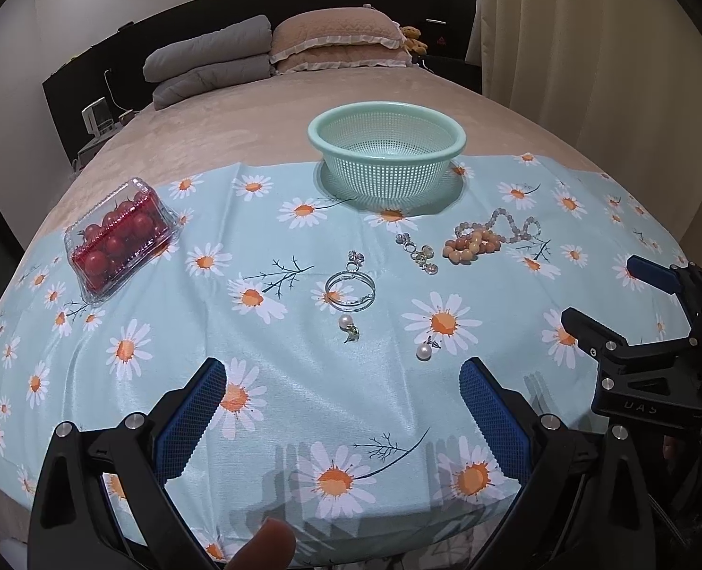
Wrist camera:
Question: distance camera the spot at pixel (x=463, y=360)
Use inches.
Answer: 8.5 in

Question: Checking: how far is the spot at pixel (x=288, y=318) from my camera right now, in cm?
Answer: 24.7 cm

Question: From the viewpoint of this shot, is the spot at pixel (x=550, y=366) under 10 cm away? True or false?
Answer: false

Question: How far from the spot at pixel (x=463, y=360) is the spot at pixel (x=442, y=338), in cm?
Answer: 2.5 cm

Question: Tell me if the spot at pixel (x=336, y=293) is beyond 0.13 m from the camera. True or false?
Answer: true

